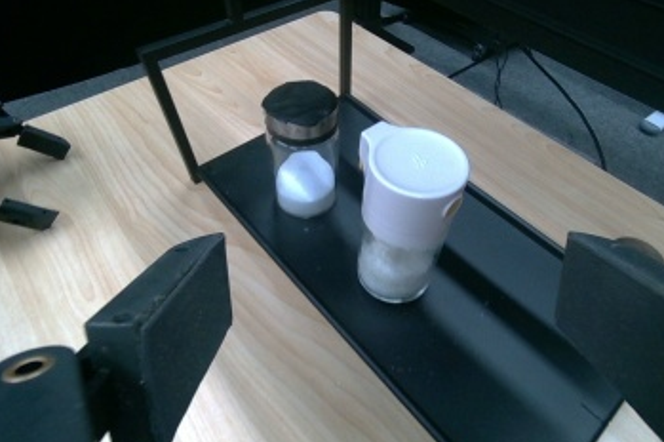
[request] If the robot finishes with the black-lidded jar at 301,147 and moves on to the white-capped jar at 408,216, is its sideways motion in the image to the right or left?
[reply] right
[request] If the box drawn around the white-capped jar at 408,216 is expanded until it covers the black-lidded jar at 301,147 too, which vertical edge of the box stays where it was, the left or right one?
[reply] right
